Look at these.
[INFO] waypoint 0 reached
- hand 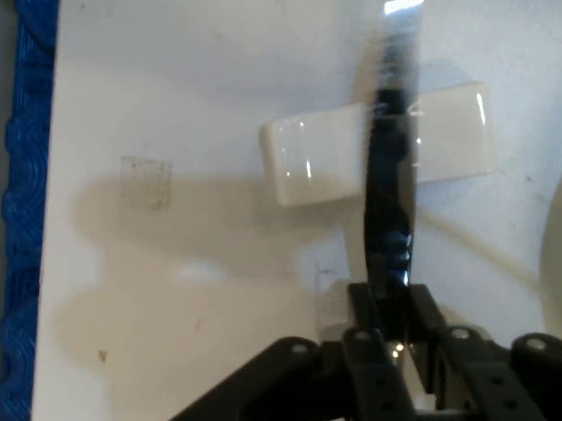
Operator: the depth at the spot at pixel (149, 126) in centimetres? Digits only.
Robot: 21.7
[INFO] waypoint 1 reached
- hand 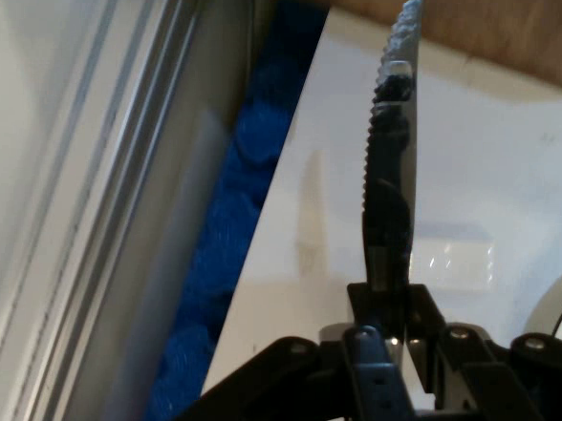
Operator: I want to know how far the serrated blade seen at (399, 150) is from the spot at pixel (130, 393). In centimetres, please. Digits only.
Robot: 54.3
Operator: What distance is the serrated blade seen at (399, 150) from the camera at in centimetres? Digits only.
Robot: 15.6
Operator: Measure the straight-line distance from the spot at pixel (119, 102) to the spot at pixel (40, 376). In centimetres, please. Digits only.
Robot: 21.8
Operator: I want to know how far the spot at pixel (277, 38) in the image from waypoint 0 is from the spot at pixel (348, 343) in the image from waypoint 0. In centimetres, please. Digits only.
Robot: 12.2
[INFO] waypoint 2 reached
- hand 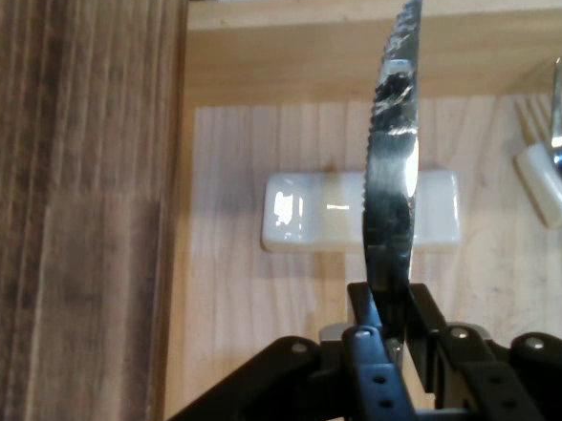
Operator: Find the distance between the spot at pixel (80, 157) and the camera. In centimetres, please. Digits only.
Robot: 24.0
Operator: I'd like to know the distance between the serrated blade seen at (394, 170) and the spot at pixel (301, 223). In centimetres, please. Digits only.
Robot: 15.7
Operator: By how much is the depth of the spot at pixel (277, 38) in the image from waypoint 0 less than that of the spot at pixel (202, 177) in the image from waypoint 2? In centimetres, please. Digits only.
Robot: 13.5
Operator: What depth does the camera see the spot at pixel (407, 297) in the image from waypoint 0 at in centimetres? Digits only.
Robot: 17.3
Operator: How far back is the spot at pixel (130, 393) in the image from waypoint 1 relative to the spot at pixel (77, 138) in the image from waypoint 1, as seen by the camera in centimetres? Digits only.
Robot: 16.6
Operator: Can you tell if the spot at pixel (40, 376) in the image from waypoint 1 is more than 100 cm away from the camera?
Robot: No
